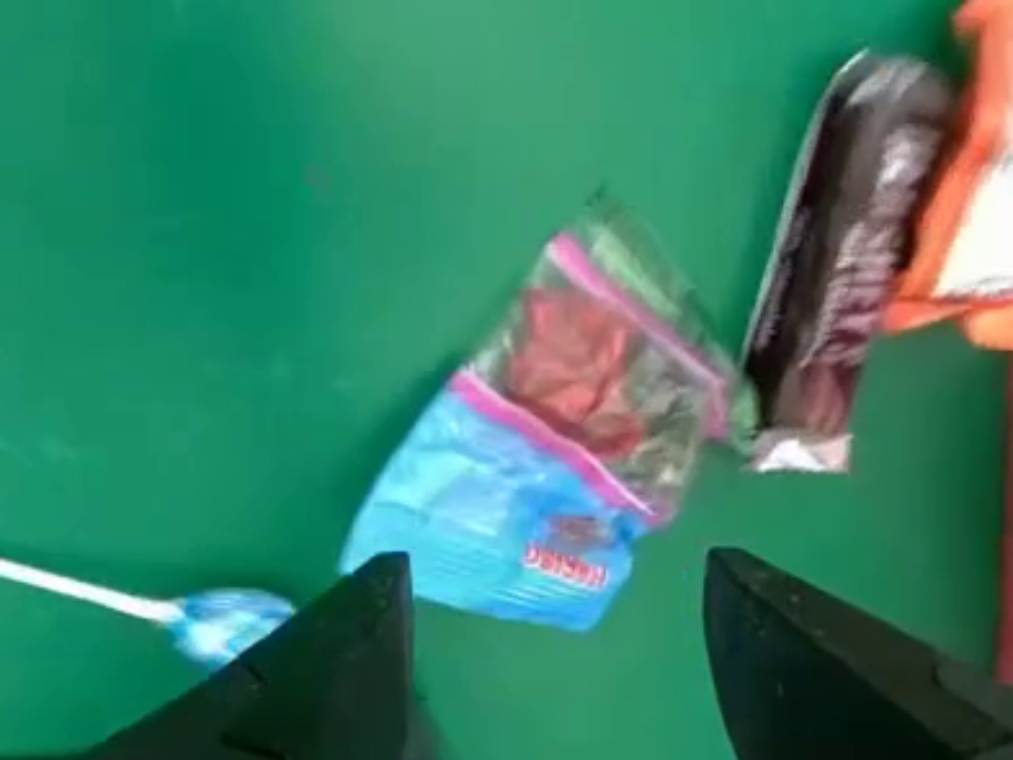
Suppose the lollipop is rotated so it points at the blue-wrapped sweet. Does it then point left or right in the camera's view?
right
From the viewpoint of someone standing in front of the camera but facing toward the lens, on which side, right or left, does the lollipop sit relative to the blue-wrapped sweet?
right
